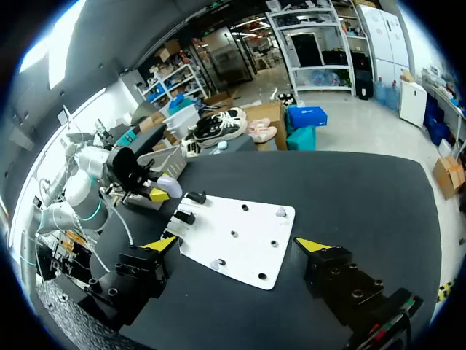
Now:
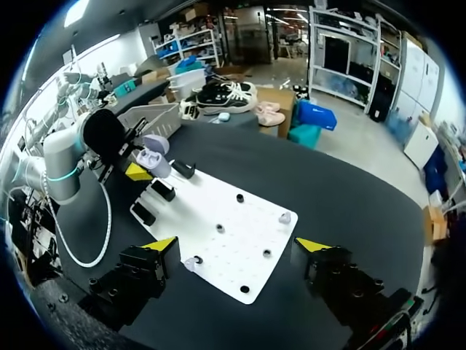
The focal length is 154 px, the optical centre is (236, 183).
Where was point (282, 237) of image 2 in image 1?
[285, 228]
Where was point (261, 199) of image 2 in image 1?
[262, 203]
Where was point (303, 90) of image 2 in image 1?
[288, 96]
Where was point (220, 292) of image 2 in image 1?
[244, 284]
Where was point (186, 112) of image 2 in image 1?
[189, 149]
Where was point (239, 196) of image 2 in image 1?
[243, 206]
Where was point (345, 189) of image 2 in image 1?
[334, 174]
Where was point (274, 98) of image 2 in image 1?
[262, 114]
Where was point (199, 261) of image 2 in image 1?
[223, 262]
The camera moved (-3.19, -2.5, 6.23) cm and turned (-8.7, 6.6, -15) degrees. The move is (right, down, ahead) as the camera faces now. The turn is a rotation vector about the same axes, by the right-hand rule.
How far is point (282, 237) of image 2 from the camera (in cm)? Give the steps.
Match in image 1: (285, 228)
Lens distortion: too large to triangulate
Depth by eye: about 21.3 cm
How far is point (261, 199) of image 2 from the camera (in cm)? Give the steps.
Match in image 1: (262, 203)
Lens distortion: small
With the camera's turn undone = (262, 203) rotated by (8.7, -6.6, 15) degrees = (241, 183)
Shift in x = 241 - 261 = -20 px
Pixels from centre = 241 - 236 = 5 px
Depth = (focal length * move right - pixels from centre * move ahead) / shift = (154 * (-3.19) - 5 * 6.23) / (-20) = (-491.26 - 31.15) / (-20) = -522.41 / (-20) = 26.1 cm
